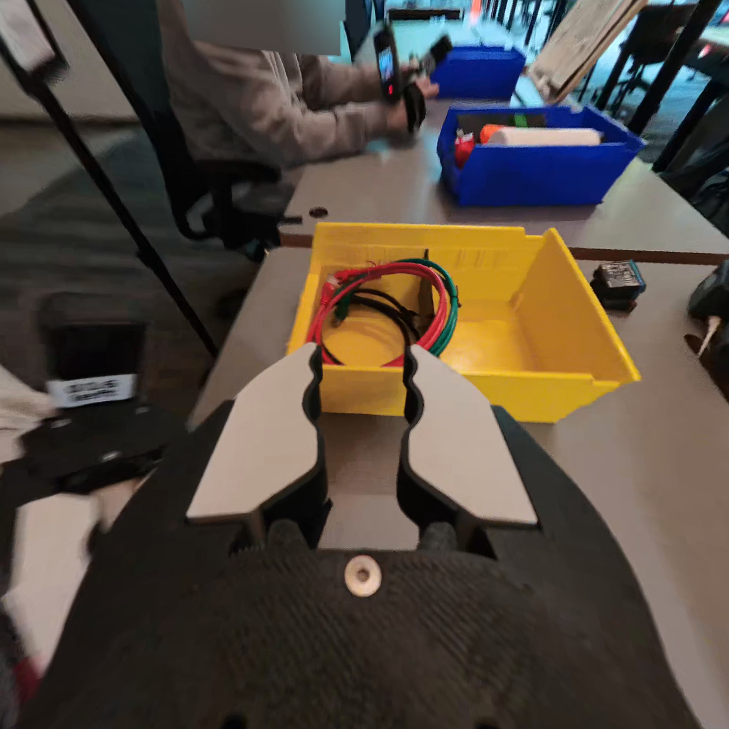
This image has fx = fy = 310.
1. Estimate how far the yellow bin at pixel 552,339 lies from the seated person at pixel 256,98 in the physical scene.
The yellow bin at pixel 552,339 lies at a distance from the seated person at pixel 256,98 of about 733 millimetres.
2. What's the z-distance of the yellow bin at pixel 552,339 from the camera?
Looking through the camera, the yellow bin at pixel 552,339 is about 334 millimetres away.
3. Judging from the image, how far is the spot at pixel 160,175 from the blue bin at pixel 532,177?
The blue bin at pixel 532,177 lies at a distance from the spot at pixel 160,175 of about 2853 millimetres.
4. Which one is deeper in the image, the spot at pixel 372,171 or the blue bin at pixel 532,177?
Between the blue bin at pixel 532,177 and the spot at pixel 372,171, the greater distance from the camera belongs to the spot at pixel 372,171.
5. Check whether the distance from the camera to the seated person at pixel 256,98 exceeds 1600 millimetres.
no
